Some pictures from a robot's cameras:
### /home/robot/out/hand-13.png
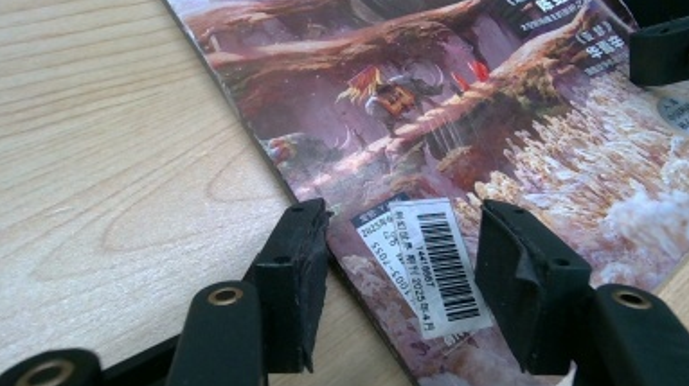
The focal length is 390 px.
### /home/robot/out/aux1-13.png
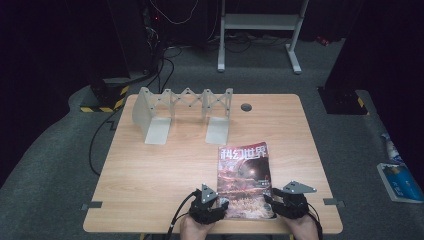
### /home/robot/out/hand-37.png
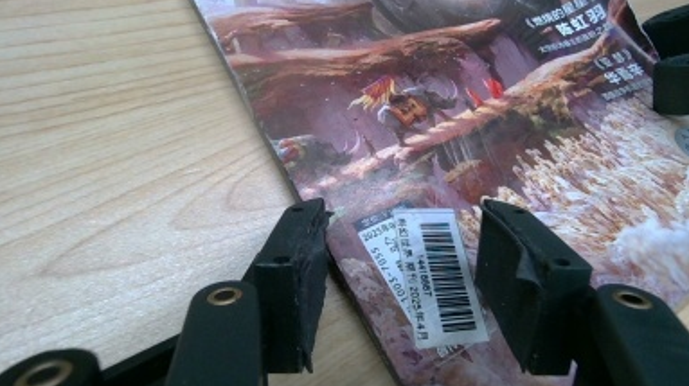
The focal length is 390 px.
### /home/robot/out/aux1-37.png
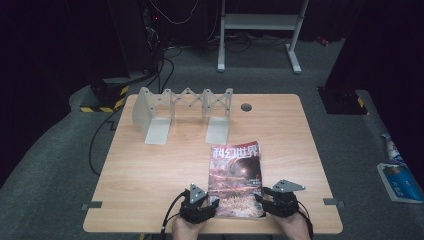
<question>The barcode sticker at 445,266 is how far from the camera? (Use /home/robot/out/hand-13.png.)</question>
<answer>3.9 inches.</answer>
